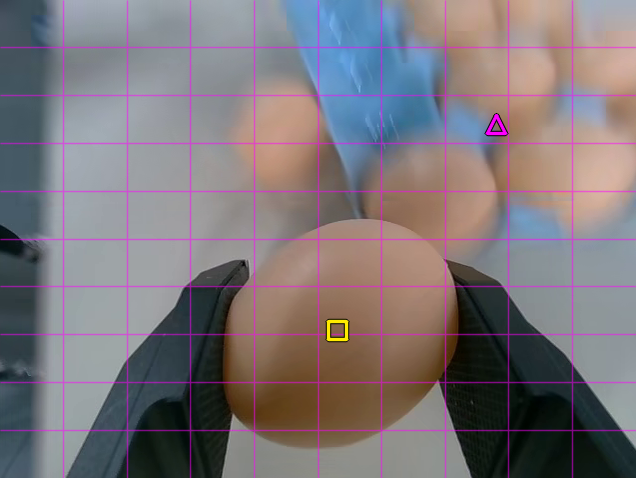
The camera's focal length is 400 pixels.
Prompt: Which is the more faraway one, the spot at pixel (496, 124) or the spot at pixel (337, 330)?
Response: the spot at pixel (496, 124)

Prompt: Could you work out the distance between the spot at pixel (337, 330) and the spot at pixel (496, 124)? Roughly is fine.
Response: 12 centimeters

